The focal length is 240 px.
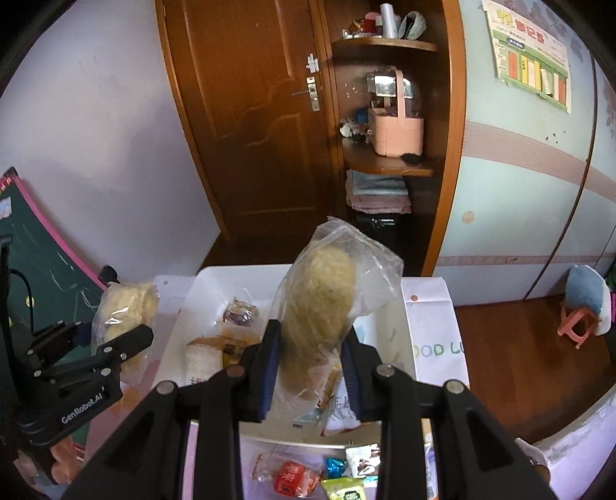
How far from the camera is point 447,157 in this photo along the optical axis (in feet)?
1.75

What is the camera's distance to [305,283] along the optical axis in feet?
0.35

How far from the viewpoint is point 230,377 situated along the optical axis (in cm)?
7.3

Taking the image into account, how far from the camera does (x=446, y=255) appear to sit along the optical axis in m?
0.81

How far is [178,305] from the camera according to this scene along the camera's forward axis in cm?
43.1

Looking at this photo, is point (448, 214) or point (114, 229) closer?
point (448, 214)

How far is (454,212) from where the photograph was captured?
67.3 centimetres

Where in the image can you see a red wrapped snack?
(293,477)

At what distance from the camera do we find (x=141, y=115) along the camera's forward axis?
0.76 metres

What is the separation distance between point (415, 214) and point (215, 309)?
0.83m

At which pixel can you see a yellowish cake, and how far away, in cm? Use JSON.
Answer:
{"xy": [323, 304], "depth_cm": 10.4}

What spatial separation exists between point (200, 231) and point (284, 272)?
1271mm

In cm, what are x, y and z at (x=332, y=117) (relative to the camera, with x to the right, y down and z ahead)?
(12.2, -76.0, 103.4)

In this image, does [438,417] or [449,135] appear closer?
[438,417]

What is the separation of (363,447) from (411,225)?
94.9 cm

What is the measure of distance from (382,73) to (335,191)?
835 millimetres

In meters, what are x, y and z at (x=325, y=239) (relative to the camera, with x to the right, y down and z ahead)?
(0.008, -0.013, 0.116)

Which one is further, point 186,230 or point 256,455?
point 186,230

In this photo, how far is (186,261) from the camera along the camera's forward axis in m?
1.28
